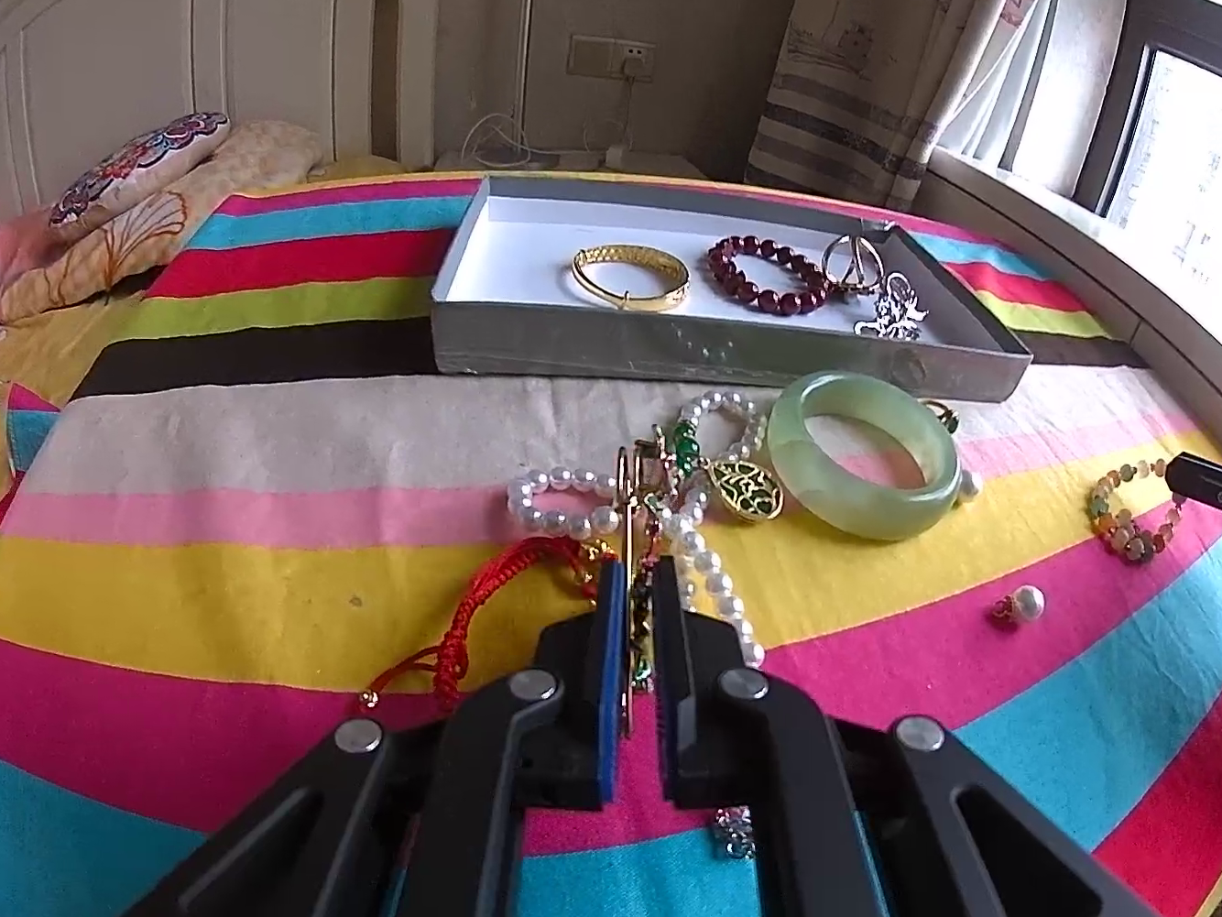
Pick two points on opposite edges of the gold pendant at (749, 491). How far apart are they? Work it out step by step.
True size: about 2.8 cm
Edge pixels: (709, 467), (780, 510)
Apparent size = sqrt((780 - 709)^2 + (510 - 467)^2) = 83 px
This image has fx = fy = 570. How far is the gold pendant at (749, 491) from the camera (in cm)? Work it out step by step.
Depth = focal length * true size / apparent size = 570 * 2.8 / 83 = 19.2 cm
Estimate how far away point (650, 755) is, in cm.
12.2
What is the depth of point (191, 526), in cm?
14.5
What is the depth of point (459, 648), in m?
0.13
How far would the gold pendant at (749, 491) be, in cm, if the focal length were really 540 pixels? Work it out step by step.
Depth = focal length * true size / apparent size = 540 * 2.8 / 83 = 18.2 cm
